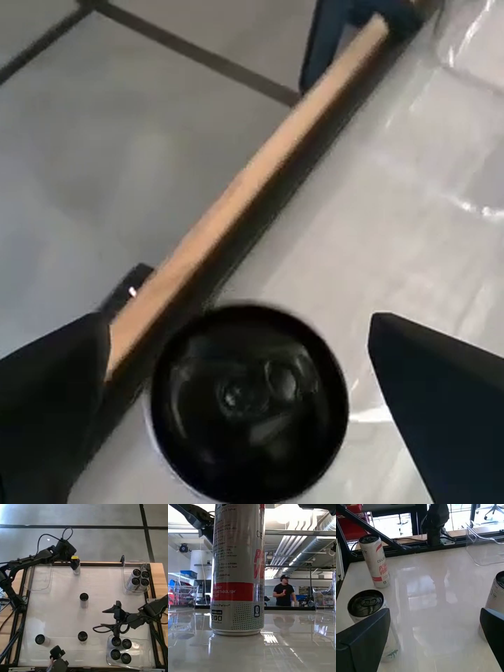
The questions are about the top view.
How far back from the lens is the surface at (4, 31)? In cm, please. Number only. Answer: 164.5
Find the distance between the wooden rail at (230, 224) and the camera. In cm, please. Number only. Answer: 30.5
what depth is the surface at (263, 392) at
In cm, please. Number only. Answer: 11.7
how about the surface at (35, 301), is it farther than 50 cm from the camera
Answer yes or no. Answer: yes
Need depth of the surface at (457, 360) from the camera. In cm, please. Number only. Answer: 8.3
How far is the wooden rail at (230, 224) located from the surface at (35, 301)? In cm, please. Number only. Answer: 103.7
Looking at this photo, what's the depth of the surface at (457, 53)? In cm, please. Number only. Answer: 40.6
